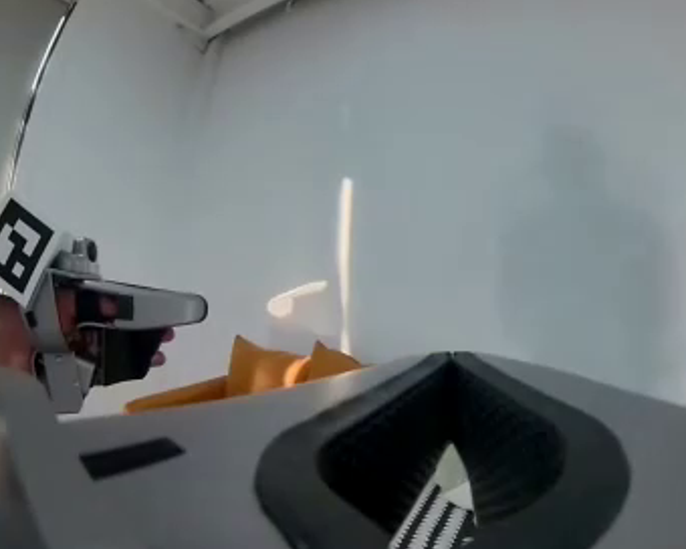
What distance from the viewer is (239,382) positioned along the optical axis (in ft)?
4.610

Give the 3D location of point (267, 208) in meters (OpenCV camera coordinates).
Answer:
(-0.391, -0.318, 1.592)

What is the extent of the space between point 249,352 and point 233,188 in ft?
2.951

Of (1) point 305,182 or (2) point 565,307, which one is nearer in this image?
(2) point 565,307

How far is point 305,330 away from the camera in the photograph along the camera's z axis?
145.8cm

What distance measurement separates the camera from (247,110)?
1.734 m

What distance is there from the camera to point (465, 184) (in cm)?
100.0

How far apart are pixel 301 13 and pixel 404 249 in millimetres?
1622

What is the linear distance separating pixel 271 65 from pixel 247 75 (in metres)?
0.227

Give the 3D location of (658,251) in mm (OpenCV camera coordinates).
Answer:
(965, -17, 623)

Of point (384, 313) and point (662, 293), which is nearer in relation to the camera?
point (662, 293)

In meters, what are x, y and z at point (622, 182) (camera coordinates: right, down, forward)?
(0.883, -0.264, 0.672)

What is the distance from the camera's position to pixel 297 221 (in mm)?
1471

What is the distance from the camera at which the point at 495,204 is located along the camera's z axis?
940mm

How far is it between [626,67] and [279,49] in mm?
1861

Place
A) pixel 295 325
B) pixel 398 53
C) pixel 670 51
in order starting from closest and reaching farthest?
pixel 670 51
pixel 398 53
pixel 295 325

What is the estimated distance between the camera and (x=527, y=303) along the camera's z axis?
35.47 inches

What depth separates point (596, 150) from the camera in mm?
710

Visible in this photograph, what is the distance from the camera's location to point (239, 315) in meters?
1.730

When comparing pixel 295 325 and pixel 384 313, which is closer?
pixel 384 313

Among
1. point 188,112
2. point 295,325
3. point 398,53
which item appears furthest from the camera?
point 188,112

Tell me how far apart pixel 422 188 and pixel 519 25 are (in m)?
0.815

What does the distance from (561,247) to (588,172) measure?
0.914 ft
